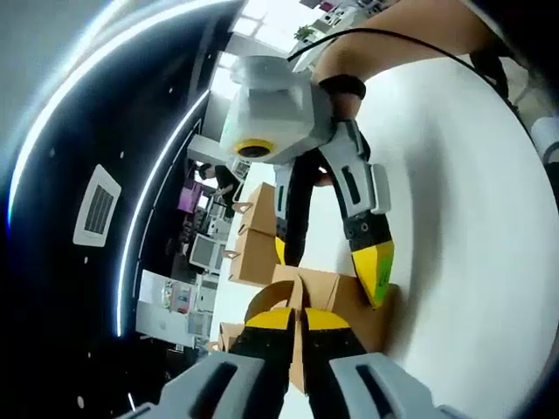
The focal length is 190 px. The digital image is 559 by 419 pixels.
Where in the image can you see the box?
(349, 301)

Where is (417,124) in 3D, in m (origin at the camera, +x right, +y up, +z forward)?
(0.153, 0.122, 0.165)

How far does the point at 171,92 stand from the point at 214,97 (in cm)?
201.4

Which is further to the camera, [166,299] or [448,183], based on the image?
[166,299]

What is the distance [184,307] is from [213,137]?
5.121 metres

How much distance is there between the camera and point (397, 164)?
7.27 inches

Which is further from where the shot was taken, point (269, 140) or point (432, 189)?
point (432, 189)

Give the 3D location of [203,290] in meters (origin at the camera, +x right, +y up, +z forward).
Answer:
(-1.500, -1.116, 2.677)

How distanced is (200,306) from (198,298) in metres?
0.137

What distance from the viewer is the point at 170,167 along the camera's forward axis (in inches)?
164.98

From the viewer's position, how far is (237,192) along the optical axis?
2322 mm

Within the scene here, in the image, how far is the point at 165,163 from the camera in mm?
3830

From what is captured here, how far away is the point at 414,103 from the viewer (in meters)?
0.169

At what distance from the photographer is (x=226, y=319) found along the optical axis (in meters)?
0.621

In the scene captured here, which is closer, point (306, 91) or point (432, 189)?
point (306, 91)

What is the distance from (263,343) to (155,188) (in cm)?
520.7

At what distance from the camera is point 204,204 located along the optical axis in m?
3.040

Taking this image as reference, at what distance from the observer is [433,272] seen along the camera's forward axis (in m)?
0.119
